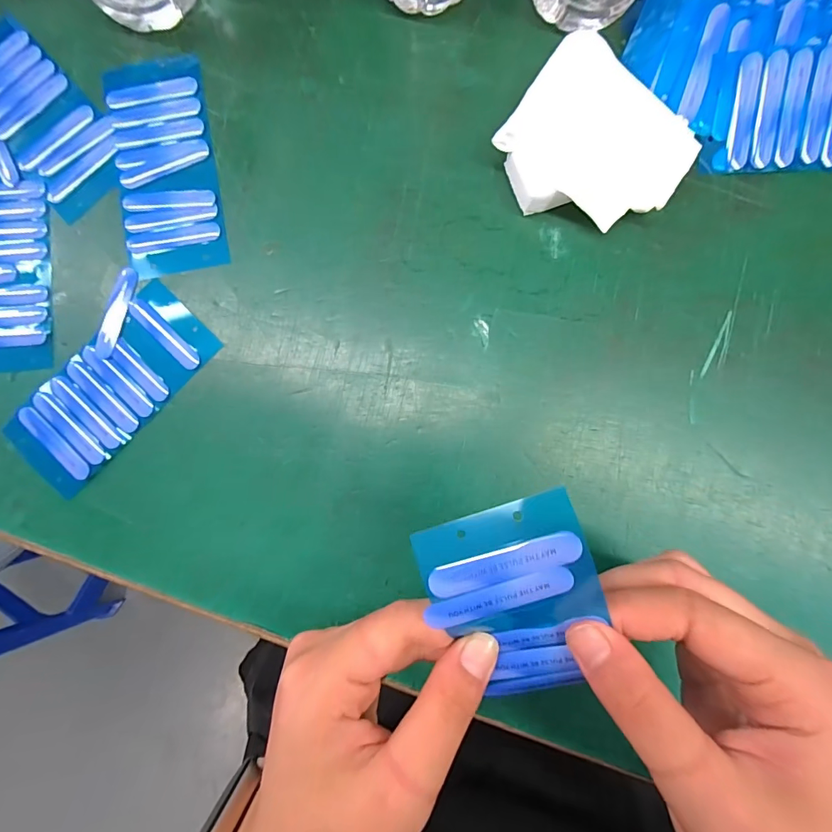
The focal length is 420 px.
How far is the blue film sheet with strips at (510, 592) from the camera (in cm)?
14.7
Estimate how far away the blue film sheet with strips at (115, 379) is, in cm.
22.8
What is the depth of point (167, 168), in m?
0.232
